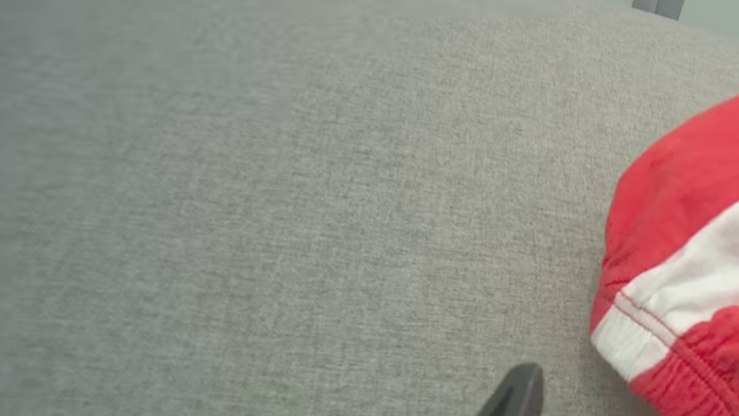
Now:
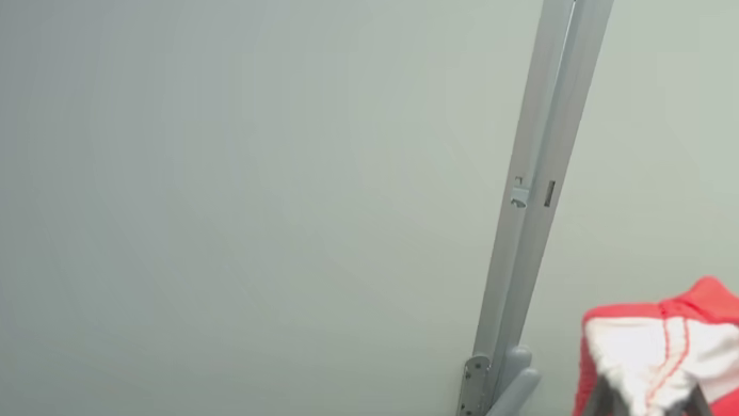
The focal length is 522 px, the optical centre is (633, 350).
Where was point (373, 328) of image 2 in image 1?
out of view
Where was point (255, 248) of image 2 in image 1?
out of view
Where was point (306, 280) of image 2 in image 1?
out of view
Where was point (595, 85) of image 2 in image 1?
out of view
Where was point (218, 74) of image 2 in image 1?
out of view
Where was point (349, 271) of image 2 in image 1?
out of view
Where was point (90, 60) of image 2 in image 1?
out of view
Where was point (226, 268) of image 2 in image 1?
out of view
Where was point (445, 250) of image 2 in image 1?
out of view
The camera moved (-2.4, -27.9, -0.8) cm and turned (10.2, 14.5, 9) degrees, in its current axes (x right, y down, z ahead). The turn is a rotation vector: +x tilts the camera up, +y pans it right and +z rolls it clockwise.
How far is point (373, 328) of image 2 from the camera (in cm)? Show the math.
In image 1: out of view, so can't triangulate
Depth ≈ 65.7 cm
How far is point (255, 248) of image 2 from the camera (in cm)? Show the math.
In image 1: out of view, so can't triangulate
Depth ≈ 54.4 cm
